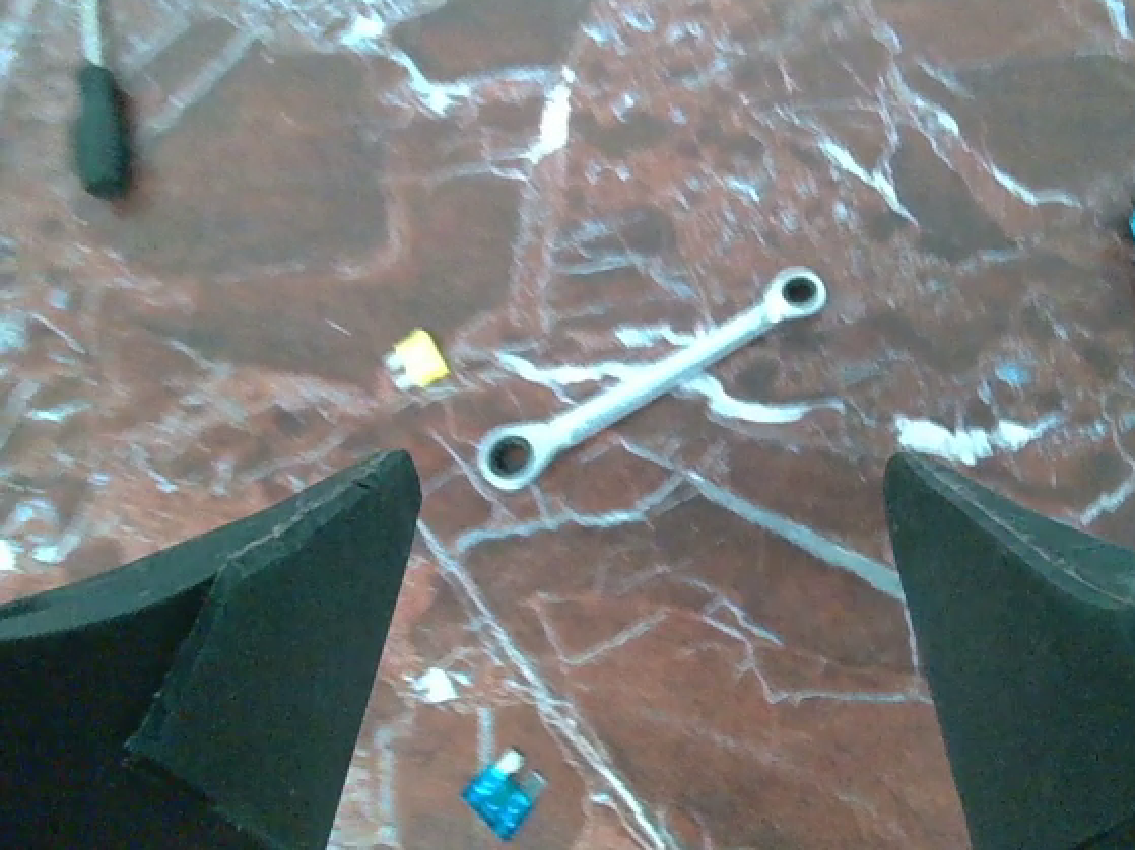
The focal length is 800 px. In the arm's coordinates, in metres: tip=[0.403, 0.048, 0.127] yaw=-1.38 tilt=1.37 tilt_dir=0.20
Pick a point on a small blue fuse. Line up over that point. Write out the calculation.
Small blue fuse: pixel (502, 800)
Spot straight below the gripper: (658, 601)
Offset right in the picture ~ -0.046 m
Offset up in the picture ~ -0.056 m
Picture right, in the arm's axes = (cos(yaw), sin(yaw)) = (cos(-1.38), sin(-1.38)) = (0.190, -0.982)
Picture up, in the arm's axes = (-sin(yaw), cos(yaw)) = (0.982, 0.190)
Move = offset right * picture right + offset up * picture up = -0.046 * (0.190, -0.982) + (-0.056) * (0.982, 0.190) = (-0.064, 0.035) m
New position = tip + move = (0.403, 0.048) + (-0.064, 0.035) = (0.339, 0.083) m
Length of the move = sqrt((-0.064)**2 + 0.035**2) = 0.073 m
Lined up before the move (within 0.02 m)? 0.073 >= 0.02, so no
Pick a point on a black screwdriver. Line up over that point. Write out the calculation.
Black screwdriver: pixel (102, 138)
Spot straight below the gripper: (658, 601)
Offset right in the picture ~ -0.239 m
Offset up in the picture ~ 0.192 m
Picture right, in the arm's axes = (cos(yaw), sin(yaw)) = (cos(-1.38), sin(-1.38)) = (0.190, -0.982)
Picture up, in the arm's axes = (-sin(yaw), cos(yaw)) = (0.982, 0.190)
Move = offset right * picture right + offset up * picture up = -0.239 * (0.190, -0.982) + 0.192 * (0.982, 0.190) = (0.143, 0.271) m
New position = tip + move = (0.403, 0.048) + (0.143, 0.271) = (0.546, 0.319) m
Length of the move = sqrt(0.143**2 + 0.271**2) = 0.306 m
Lined up before the move (within 0.02 m)? 0.306 >= 0.02, so no
